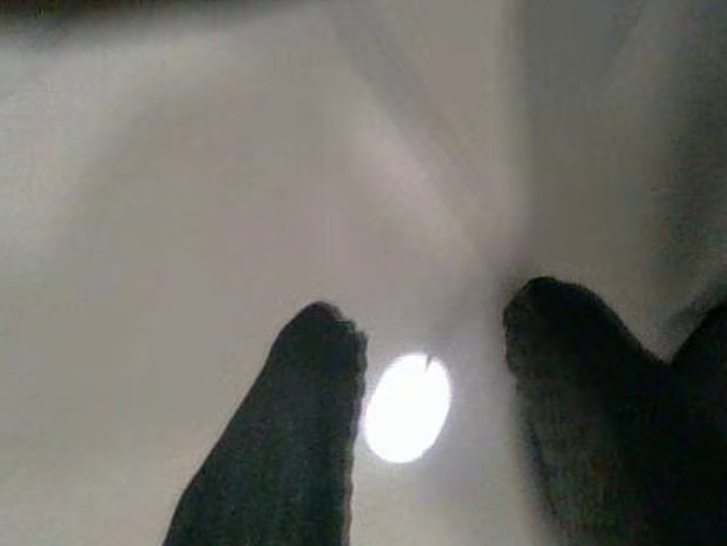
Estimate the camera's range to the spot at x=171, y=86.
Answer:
approximately 0.369 m
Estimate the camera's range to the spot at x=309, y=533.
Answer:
approximately 0.064 m
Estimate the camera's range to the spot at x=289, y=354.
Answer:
approximately 0.083 m
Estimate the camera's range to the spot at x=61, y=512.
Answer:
approximately 0.363 m
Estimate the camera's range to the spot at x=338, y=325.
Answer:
approximately 0.092 m
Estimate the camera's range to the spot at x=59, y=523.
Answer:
approximately 0.362 m
